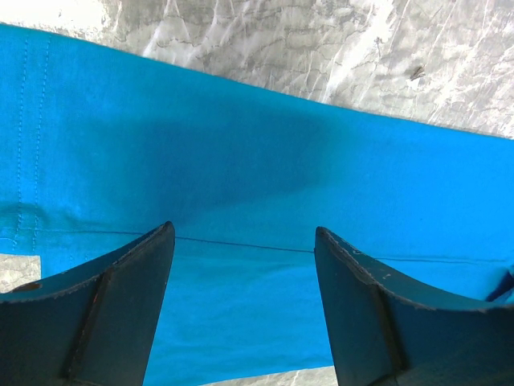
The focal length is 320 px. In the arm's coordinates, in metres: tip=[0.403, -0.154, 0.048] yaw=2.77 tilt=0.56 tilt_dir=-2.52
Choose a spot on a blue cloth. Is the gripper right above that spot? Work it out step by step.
Blue cloth: pixel (122, 144)
Spot straight below the gripper: (227, 203)
Offset right in the picture ≈ -0.049 m
Offset up in the picture ≈ 0.038 m
Picture right, in the arm's axes = (cos(yaw), sin(yaw)) = (cos(2.77), sin(2.77)) = (-0.932, 0.363)
Picture up, in the arm's axes = (-sin(yaw), cos(yaw)) = (-0.363, -0.932)
Move = offset right × picture right + offset up × picture up = -0.049 × (-0.932, 0.363) + 0.038 × (-0.363, -0.932) = (0.032, -0.053) m
Target = tip + move = (0.403, -0.154) + (0.032, -0.053) = (0.435, -0.207) m
Length of the move = √(0.032² + (-0.053)²) = 0.062 m
Lined up (within 0.02 m)? 0.062 ≥ 0.02, so no
